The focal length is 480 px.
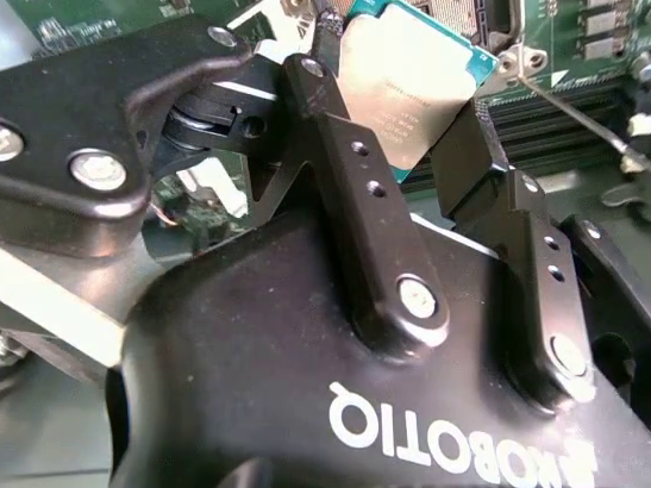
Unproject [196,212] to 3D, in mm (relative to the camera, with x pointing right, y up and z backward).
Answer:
(-69, 17, -259)

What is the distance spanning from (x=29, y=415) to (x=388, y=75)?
0.239m

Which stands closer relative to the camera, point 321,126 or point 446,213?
point 321,126

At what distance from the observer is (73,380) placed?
0.806 feet

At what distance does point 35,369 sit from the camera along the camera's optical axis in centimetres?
26.2

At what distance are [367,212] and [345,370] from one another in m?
0.023

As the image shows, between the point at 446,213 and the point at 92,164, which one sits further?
the point at 446,213

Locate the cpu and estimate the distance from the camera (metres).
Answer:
[409, 70], 0.126 metres

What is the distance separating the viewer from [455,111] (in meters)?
0.134

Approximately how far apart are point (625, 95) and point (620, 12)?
0.108 ft

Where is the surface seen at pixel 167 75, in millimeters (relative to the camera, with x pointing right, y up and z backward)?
(-26, 28, -79)

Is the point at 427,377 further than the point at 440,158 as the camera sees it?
No

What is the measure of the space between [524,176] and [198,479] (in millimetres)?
98

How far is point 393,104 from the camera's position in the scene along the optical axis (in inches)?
5.18

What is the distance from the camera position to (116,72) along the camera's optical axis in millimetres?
73

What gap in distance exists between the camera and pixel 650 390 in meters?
0.081

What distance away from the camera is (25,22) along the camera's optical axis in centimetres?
18.5

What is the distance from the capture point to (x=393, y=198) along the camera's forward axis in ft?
0.245
